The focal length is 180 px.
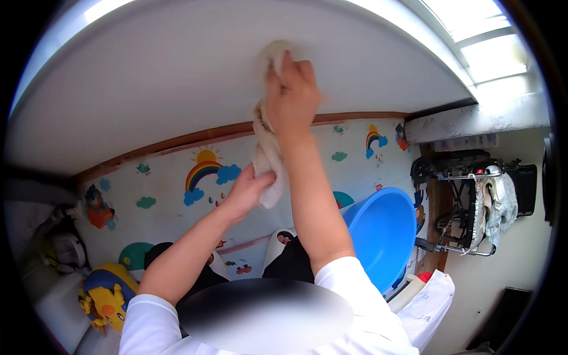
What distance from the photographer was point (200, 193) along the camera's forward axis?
1.968 ft

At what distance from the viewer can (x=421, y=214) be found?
1043mm

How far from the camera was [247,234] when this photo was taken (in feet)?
2.194

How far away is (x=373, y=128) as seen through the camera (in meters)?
0.891

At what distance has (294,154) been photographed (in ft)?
0.857

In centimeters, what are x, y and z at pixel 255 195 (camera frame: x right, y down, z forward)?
(-4.1, 2.5, 29.4)

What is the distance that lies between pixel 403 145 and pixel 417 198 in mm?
422

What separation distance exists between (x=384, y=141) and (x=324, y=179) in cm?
86.0

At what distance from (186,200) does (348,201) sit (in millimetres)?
705

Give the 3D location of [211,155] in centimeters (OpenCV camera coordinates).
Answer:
(-24.9, -9.0, 61.4)

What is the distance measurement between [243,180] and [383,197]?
0.613 meters

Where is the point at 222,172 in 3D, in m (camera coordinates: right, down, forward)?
(-0.214, -0.028, 0.640)

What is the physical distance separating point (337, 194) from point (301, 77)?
0.672 metres

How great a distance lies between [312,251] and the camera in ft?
0.943

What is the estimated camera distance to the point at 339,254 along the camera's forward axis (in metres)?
0.269

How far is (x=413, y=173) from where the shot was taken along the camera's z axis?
0.982 m

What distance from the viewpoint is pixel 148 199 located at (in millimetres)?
541
